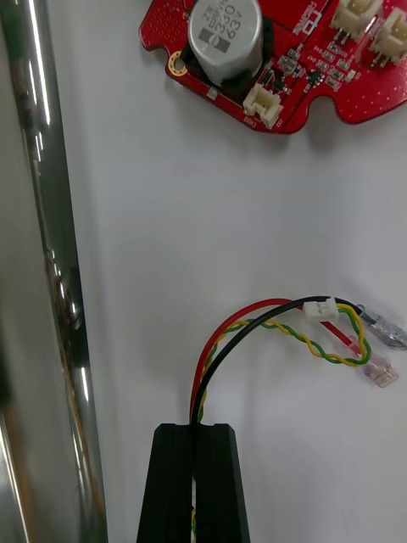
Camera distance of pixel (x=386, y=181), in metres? 0.096 metres.
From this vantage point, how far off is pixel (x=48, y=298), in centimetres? 10.8 centimetres.
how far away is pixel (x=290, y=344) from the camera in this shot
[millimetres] 112 millimetres.
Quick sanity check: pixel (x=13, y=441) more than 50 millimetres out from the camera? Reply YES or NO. YES.
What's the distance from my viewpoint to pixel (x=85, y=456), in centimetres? 13.0 centimetres.
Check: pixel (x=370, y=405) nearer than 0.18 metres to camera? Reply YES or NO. YES.
